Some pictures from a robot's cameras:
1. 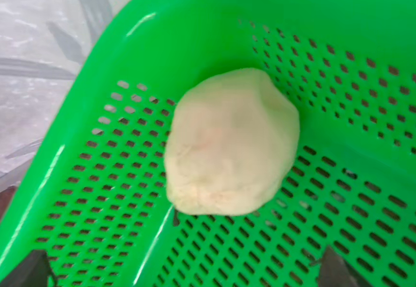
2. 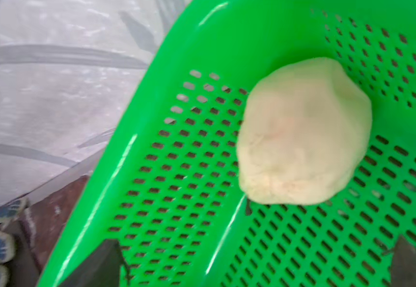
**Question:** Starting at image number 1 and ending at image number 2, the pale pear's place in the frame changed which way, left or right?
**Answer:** right

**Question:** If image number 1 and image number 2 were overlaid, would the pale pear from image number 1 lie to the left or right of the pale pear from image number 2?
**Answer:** left

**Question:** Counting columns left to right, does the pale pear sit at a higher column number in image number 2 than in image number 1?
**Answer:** yes

